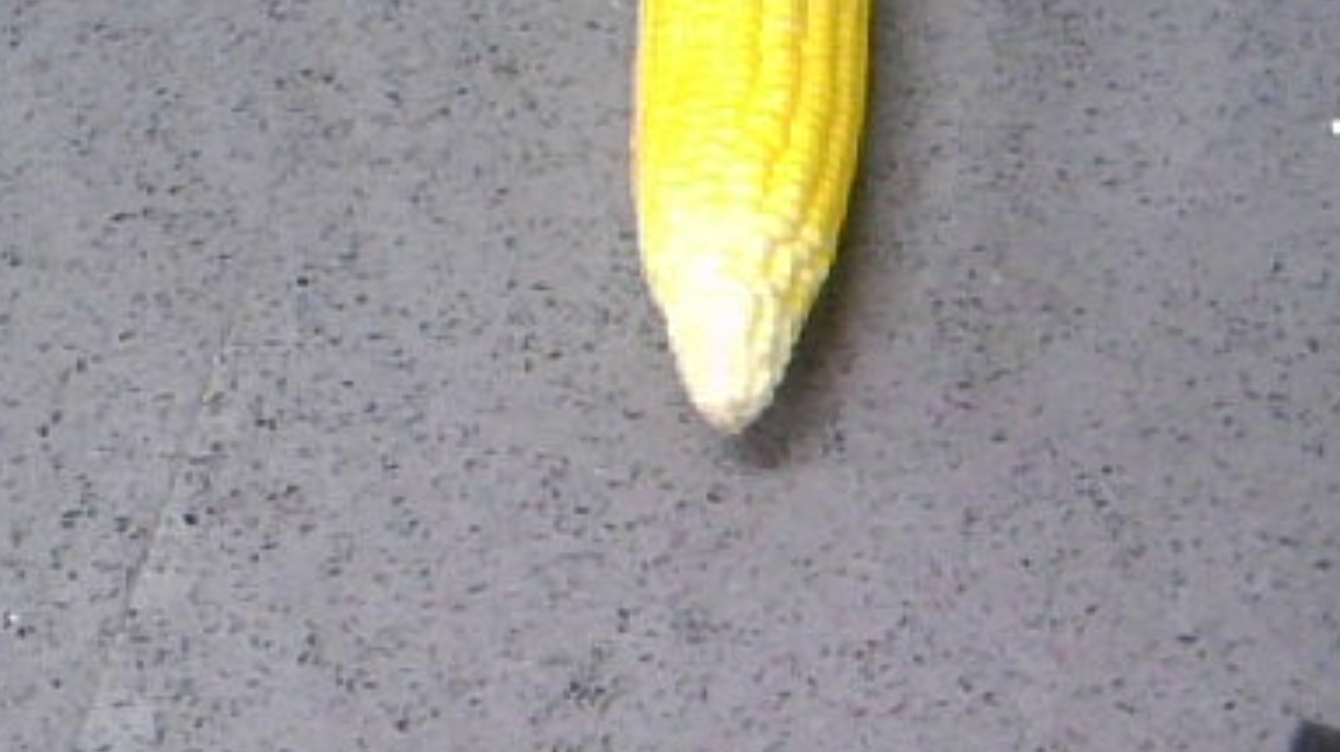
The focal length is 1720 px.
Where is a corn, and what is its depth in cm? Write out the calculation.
Pixel: (753, 43)
Edge pixels: (638, 72), (869, 84)
Apparent span = sqrt((869 - 638)^2 + (84 - 72)^2) = 231 px
True span: about 4.6 cm
Depth = focal length * true span / apparent span = 1720 * 4.6 / 231 = 34.3 cm
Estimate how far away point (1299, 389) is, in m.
0.333
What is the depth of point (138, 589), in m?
0.309
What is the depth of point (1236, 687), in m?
0.294
